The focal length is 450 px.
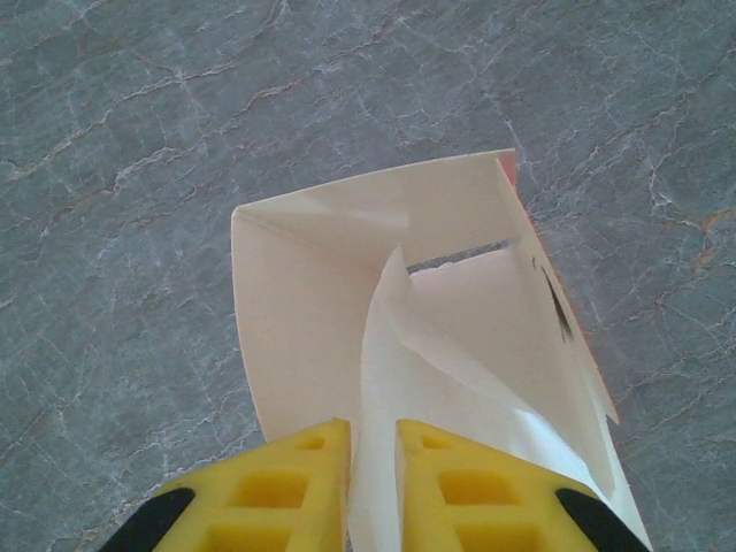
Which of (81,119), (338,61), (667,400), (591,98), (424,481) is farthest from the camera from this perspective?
(81,119)

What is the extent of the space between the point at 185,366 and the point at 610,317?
0.642 feet

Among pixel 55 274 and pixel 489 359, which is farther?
pixel 55 274

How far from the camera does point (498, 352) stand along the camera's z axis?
0.190 meters

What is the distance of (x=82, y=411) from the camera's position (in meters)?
0.224

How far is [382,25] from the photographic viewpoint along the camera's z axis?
22.8cm

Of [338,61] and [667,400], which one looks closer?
[667,400]

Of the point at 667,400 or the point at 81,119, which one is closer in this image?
the point at 667,400

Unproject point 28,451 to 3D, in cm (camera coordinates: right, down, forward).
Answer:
(-17.4, 9.1, 22.5)

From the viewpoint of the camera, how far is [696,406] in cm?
17.9

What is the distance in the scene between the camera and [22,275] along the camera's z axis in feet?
0.791

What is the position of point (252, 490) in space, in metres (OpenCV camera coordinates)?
(-0.019, 0.034, 0.070)

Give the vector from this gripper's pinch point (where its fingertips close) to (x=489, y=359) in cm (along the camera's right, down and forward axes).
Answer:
(4.9, 0.2, 9.7)

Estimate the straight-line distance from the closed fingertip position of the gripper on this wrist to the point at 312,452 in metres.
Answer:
0.022

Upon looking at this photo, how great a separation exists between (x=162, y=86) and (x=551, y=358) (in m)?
0.241

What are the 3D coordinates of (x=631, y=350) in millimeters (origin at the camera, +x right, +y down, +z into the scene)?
(108, 33, 186)

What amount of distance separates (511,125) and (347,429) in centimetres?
17.3

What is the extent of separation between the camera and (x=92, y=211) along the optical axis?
0.786 feet

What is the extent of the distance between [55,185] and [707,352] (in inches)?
12.94

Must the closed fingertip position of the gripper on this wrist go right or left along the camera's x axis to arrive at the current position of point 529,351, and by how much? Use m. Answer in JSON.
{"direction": "right", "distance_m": 0.065}

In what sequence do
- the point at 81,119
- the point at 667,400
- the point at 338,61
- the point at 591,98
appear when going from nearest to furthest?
the point at 667,400
the point at 591,98
the point at 338,61
the point at 81,119

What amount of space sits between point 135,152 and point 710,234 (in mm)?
280

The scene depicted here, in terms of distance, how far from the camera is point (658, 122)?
0.650ft

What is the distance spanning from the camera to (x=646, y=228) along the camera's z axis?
0.192 meters

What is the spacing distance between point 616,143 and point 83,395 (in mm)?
283

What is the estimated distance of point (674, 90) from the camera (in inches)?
7.83

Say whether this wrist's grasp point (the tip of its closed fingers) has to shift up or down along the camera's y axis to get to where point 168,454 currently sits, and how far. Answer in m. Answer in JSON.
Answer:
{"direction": "down", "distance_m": 0.052}
